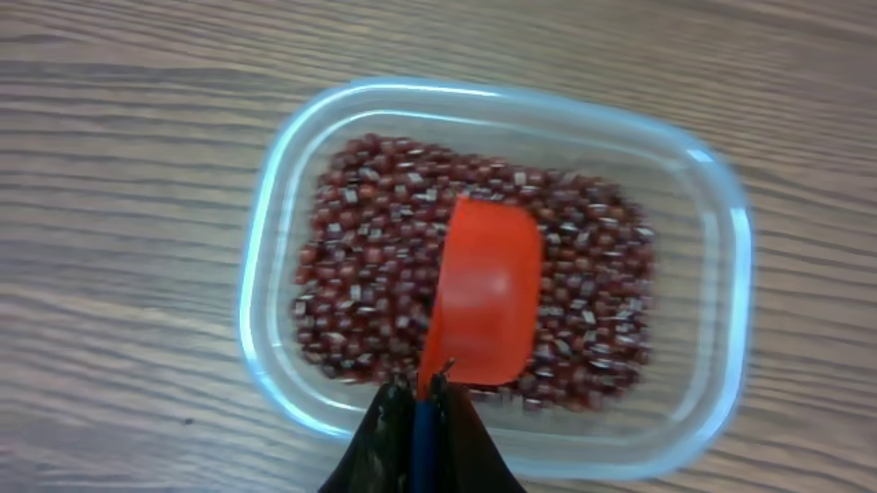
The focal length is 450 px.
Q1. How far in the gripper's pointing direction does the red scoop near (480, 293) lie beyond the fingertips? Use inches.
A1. 1.6in

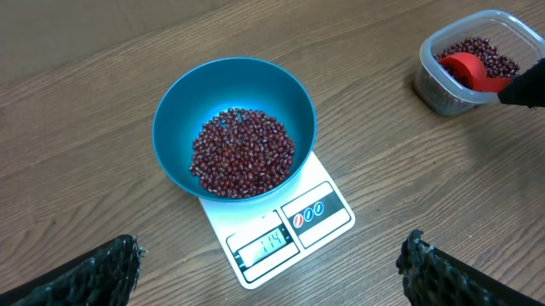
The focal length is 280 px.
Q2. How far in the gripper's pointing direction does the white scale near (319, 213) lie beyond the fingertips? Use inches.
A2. 7.6in

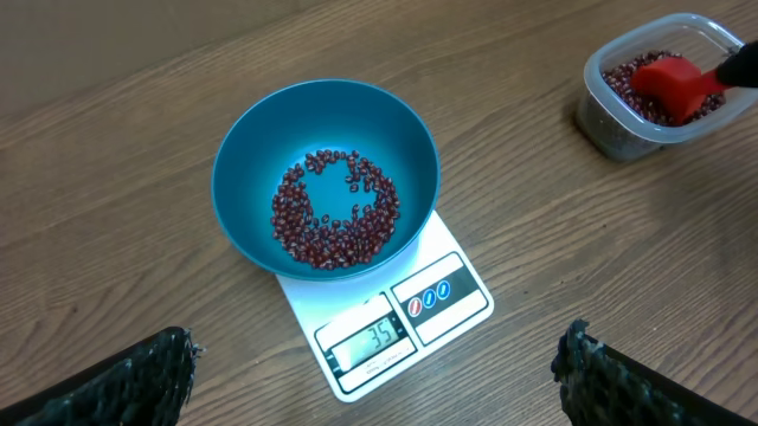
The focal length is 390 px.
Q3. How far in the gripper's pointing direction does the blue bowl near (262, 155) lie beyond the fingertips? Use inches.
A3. 9.7in

